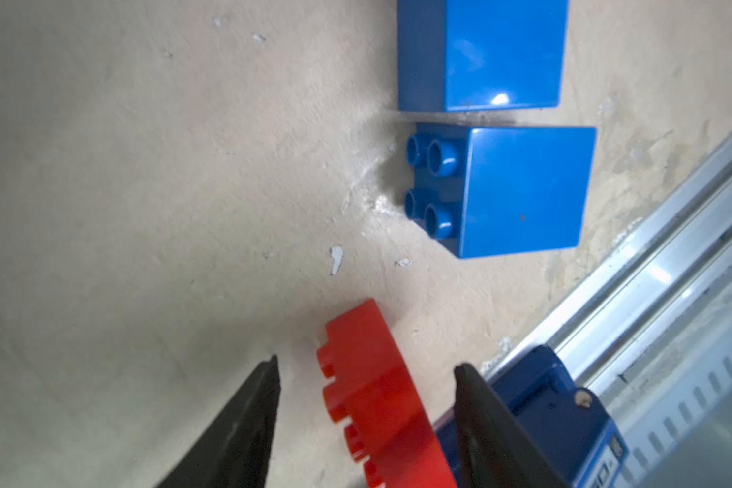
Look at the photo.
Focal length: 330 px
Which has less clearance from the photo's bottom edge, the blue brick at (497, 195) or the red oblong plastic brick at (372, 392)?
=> the red oblong plastic brick
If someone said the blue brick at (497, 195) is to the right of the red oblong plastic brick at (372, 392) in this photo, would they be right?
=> yes
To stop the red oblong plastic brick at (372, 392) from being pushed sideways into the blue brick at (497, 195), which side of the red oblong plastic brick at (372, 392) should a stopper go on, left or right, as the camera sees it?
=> right
